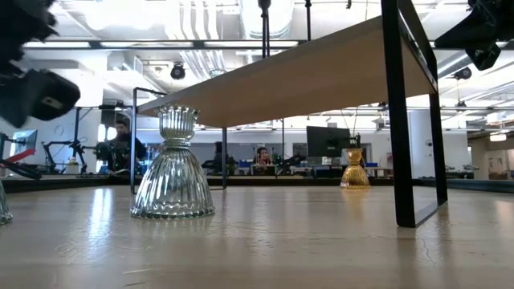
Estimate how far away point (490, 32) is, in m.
0.401
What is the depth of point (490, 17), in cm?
39.3
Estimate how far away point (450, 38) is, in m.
0.431
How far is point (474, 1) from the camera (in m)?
0.459
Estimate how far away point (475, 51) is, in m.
0.499
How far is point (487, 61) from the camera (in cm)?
45.8
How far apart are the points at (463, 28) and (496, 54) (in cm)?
9.0
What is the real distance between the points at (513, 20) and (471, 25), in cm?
5.0
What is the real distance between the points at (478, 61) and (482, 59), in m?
0.006
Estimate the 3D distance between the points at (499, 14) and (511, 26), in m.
0.037
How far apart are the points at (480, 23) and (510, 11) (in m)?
0.036
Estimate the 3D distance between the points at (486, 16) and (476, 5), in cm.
2.8
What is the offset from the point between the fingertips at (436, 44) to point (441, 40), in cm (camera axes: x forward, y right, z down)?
-0.8, 0.2, -0.4
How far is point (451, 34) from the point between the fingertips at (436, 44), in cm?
2.4
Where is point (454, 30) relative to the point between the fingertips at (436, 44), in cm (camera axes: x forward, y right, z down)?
-1.8, 1.8, -1.7
